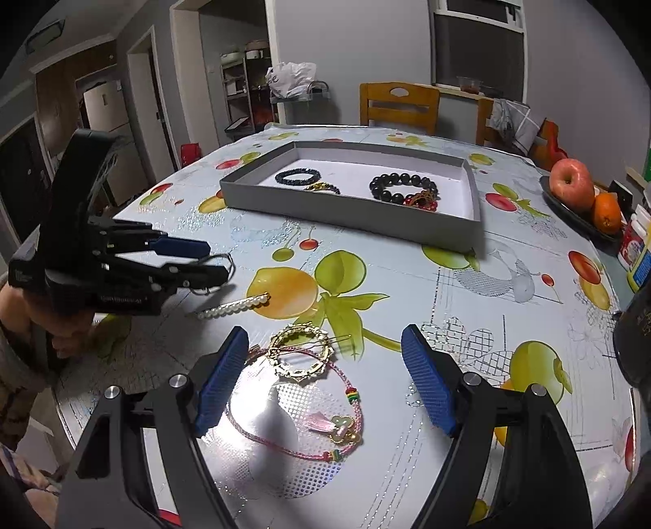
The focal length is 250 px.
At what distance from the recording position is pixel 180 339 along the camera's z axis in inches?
6.25

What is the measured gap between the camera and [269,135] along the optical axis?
0.63m

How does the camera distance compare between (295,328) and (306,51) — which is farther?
(306,51)

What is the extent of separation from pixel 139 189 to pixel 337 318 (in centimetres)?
378.5

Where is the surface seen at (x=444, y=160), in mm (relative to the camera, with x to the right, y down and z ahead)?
(183, -160, 319)

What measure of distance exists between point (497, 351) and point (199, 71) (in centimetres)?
282.5

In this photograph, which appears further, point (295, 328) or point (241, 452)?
point (295, 328)

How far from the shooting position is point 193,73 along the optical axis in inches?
63.85

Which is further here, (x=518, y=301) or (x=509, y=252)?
(x=509, y=252)

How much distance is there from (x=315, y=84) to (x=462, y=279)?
132.4 cm

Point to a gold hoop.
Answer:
[300,351]

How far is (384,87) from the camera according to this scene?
1.00 m

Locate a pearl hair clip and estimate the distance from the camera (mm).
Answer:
(234, 306), 179 mm

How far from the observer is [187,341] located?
158mm

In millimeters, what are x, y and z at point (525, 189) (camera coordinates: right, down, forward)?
(358, -136, 320)

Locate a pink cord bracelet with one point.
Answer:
(322,415)

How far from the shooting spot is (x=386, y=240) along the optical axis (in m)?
0.23

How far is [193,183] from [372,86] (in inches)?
43.25

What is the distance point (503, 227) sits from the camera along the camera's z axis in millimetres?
237

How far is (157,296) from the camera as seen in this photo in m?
0.12
